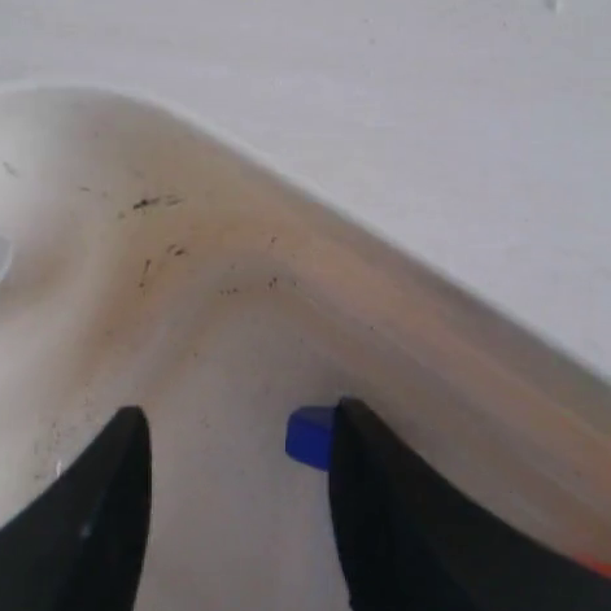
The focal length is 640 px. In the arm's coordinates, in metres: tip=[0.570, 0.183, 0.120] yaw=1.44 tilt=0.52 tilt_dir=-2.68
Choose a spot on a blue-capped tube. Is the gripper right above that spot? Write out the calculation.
Blue-capped tube: pixel (309, 439)
Where the gripper would land: (333, 394)
Error right in the image ≈ -0.008 m
Error up in the image ≈ -0.016 m
Image right, in the arm's axes = (cos(yaw), sin(yaw)) = (cos(1.44), sin(1.44)) = (0.130, 0.991)
Image up, in the arm's axes = (-sin(yaw), cos(yaw)) = (-0.991, 0.130)
Move = error right · image right + error up · image up = -0.008 · (0.130, 0.991) + (-0.016) · (-0.991, 0.130) = (0.015, -0.010) m
Target = tip + move = (0.570, 0.183) + (0.015, -0.010) = (0.585, 0.173) m
Distance to move = √(0.015² + (-0.010)²) = 0.018 m
Lined up (within 0.02 m)? 0.018 < 0.02, so yes
